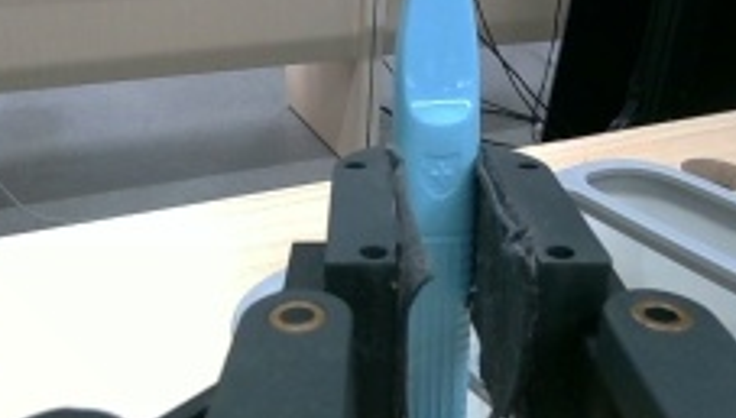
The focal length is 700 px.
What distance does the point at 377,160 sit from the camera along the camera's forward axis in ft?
0.326

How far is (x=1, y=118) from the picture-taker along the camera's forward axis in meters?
2.006

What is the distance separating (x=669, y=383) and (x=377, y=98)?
1.665 metres

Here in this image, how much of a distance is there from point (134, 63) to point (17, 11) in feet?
0.759

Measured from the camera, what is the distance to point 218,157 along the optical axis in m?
1.865

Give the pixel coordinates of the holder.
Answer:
[734, 254]

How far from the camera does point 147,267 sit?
353mm

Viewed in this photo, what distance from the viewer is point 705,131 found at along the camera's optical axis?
1.769 ft

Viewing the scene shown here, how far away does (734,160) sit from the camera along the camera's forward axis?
1.618ft

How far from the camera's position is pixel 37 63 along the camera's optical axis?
1339 mm

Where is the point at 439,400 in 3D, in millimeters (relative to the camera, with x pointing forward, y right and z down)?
(105, 11, 28)

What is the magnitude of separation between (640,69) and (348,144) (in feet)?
2.407

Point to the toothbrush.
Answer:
(432,92)

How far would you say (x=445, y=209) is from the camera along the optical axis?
0.098 metres

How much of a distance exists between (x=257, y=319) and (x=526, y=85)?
1897 mm

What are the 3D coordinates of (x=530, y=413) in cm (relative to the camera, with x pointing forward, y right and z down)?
(8.0, 1.8, 2.3)

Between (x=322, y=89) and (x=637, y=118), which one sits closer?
(x=637, y=118)

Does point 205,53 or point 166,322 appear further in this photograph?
point 205,53

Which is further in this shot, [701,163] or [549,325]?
[701,163]
